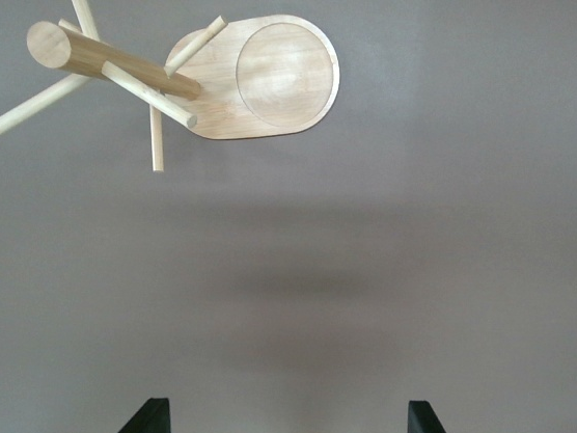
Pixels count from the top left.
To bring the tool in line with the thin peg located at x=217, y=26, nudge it left.
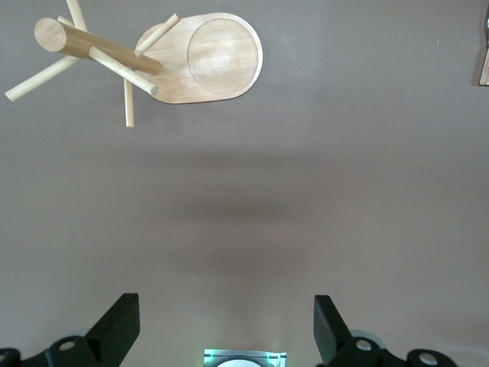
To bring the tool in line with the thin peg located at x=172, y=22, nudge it left.
